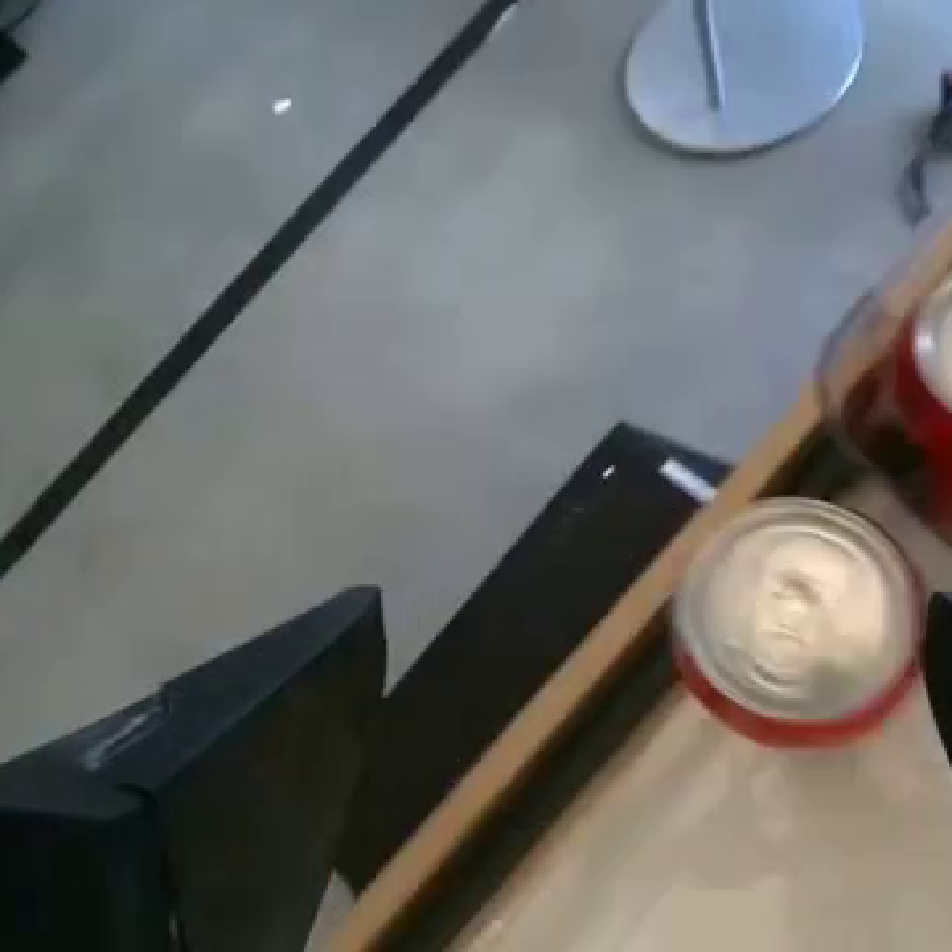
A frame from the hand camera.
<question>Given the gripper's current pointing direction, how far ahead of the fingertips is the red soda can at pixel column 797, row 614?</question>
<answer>3.4 inches more.</answer>
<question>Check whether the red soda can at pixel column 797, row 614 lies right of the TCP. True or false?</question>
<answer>True.</answer>
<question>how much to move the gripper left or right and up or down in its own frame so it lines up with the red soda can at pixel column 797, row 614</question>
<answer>Move the gripper 1.9 inches to the right and 1.7 inches down.</answer>
